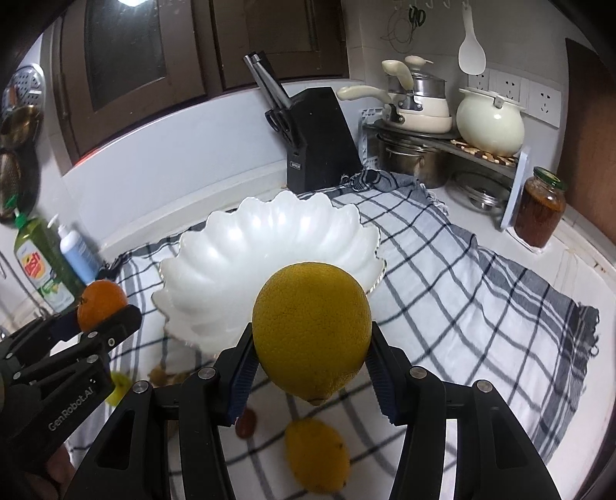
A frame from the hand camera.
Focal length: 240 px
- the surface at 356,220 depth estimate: 31.2 centimeters.
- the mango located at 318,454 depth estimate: 14.0 centimeters.
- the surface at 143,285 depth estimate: 35.1 centimeters.
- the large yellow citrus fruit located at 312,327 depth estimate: 8.1 centimeters.
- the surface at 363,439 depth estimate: 16.9 centimeters.
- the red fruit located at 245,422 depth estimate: 17.9 centimeters.
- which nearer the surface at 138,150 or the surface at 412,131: The surface at 138,150.
